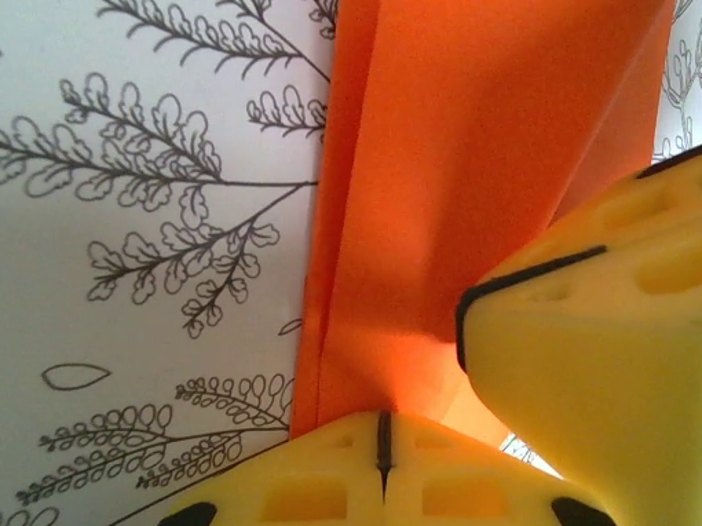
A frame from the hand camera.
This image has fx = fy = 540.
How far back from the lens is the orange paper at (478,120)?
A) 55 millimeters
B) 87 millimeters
B)
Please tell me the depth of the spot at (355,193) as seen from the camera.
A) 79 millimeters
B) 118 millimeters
A)
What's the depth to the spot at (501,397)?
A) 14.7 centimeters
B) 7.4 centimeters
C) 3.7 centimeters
B)
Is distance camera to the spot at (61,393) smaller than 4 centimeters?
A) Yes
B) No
B)
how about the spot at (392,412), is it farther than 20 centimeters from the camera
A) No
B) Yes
A)
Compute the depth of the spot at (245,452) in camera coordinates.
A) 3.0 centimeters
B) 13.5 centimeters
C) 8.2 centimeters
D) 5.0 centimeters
C)
